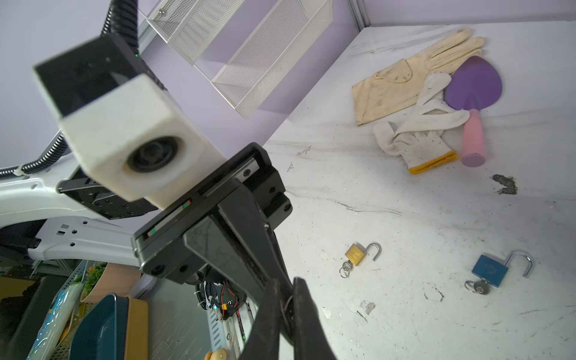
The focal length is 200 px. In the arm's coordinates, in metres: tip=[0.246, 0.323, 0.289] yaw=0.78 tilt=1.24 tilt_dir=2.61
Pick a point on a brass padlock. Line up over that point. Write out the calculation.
Brass padlock: at (355, 254)
Where the gripper would land: (403, 328)
Offset right in the picture ≈ -0.039 m
Offset up in the picture ≈ 0.095 m
Picture right, in the arm's axes = (cos(yaw), sin(yaw)) = (cos(0.78), sin(0.78)) = (0.711, 0.703)
Picture up, in the arm's axes = (-sin(yaw), cos(yaw)) = (-0.703, 0.711)
Move = offset right × picture right + offset up × picture up = -0.039 × (0.711, 0.703) + 0.095 × (-0.703, 0.711) = (-0.095, 0.040) m
New position = tip + move = (0.246, 0.323) + (-0.095, 0.040) = (0.151, 0.363) m
Distance to move = √((-0.095)² + 0.040²) = 0.103 m
Lined up to begin with (within 0.02 m)? 0.103 ≥ 0.02, so no
